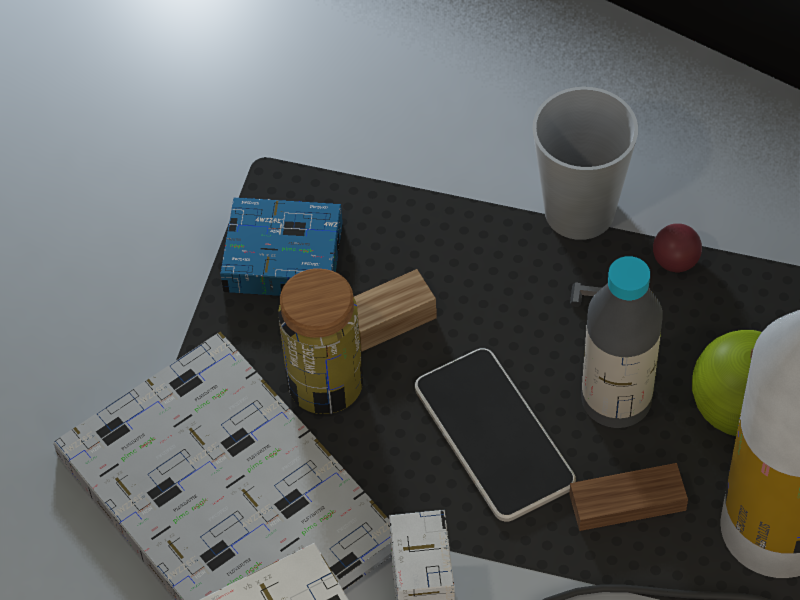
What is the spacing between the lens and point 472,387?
5.862 ft

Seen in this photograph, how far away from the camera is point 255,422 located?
1757mm

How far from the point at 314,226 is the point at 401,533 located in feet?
1.08

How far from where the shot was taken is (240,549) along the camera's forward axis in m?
1.70

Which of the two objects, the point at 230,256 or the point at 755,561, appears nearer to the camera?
the point at 755,561

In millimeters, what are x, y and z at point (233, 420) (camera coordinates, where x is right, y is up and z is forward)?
(-130, -94, 1759)

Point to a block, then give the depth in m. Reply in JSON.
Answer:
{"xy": [394, 309], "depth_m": 1.804}

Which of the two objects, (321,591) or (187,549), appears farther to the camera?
(187,549)

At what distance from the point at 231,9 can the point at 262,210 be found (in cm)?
24.7

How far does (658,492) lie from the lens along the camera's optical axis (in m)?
1.72

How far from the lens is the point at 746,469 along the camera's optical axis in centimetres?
160.6

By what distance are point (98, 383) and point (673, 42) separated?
591 millimetres

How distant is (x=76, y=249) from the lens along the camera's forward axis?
1.88 metres

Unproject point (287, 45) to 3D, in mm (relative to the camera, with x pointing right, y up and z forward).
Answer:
(-99, 225, 1997)

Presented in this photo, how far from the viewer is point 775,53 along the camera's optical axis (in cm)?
201.9

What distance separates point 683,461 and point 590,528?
0.310 ft

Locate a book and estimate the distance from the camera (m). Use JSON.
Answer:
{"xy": [220, 478], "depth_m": 1.731}

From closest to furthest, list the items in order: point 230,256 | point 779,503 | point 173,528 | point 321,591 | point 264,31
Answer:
point 321,591
point 779,503
point 173,528
point 230,256
point 264,31

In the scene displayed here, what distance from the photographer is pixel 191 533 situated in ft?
5.59
